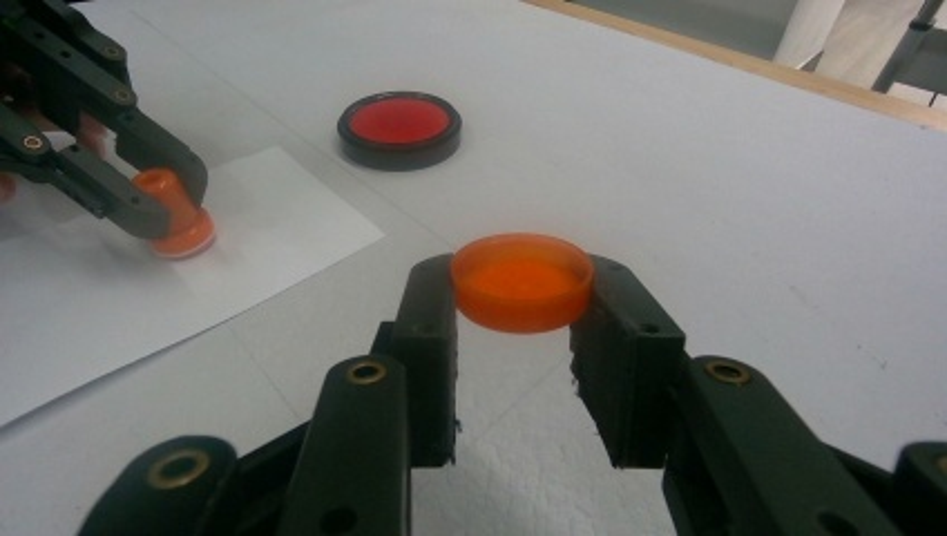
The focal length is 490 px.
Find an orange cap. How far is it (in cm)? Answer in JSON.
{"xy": [188, 240], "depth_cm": 20.1}
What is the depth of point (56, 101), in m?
0.20
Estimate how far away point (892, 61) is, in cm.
123.1
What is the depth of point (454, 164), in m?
0.26
